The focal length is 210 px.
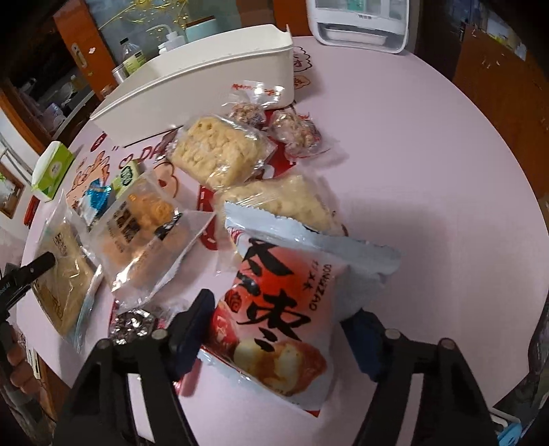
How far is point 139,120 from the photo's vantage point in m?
0.215

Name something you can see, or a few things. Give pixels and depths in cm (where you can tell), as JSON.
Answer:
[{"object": "white bin", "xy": [205, 89], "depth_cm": 19.0}, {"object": "frosted glass panel", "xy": [137, 20]}, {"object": "pink table", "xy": [428, 164], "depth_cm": 17.1}, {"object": "red snack packet", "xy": [284, 308], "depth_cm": 7.7}]

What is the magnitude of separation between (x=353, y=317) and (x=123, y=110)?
0.337 metres

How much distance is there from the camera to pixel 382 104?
220 mm

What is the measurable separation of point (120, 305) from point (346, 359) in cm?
17.1

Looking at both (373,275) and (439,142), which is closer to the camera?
(373,275)

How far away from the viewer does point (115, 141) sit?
241 mm

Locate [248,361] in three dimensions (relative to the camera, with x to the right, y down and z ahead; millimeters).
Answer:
(-11, 50, 73)

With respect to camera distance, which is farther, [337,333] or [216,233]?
[216,233]

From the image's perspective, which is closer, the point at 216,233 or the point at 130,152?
the point at 216,233

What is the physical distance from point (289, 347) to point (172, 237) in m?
0.102

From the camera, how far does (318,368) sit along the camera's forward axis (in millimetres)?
77

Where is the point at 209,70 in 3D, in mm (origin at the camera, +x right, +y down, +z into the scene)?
(-70, -178, 164)

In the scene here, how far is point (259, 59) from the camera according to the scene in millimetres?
157

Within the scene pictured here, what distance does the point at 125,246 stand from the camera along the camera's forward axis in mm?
126

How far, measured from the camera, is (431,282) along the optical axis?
12.8 centimetres

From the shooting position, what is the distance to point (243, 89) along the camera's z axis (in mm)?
194

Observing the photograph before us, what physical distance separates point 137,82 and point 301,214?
0.437 meters
